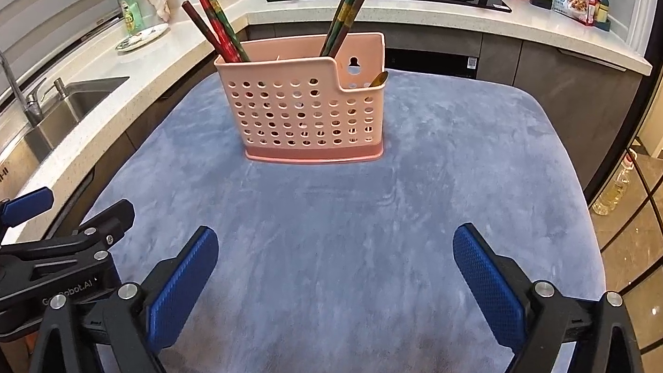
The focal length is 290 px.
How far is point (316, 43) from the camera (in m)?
0.328
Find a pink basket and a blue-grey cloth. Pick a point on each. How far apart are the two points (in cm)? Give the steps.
Pink basket: pixel (301, 106), depth ≈ 31.9 cm
Blue-grey cloth: pixel (335, 321), depth ≈ 22.7 cm
Gap across the image ≈ 20.3 cm
Depth gap = 31.9 - 22.7 = 9.2 cm
Distance = √(gap across the image² + depth gap²) = √(20.3² + 9.2²) = 22.3 cm
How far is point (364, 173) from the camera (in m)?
0.355
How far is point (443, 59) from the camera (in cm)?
74.5
